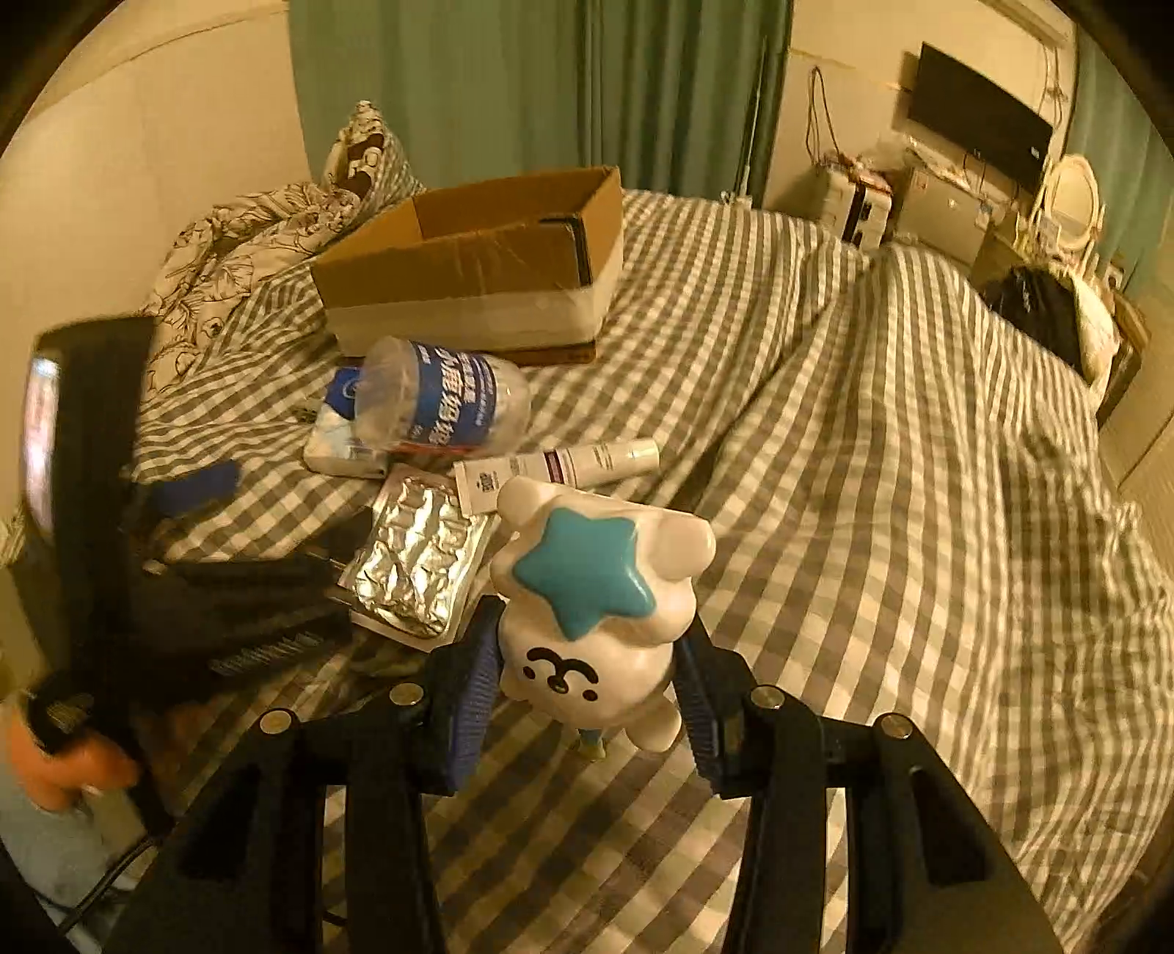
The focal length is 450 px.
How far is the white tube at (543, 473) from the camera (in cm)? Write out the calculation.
Real span ≈ 11.6 cm
Edges: (458, 490), (658, 452)
Span in pixels = √((658 − 458)² + (490 − 452)²) = 204 px
Depth = focal length × real span ÷ span in pixels = 450 × 11.6 ÷ 204 = 25.6 cm
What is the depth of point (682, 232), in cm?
47.1
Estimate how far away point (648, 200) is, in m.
0.551
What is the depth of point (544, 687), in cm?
9.7
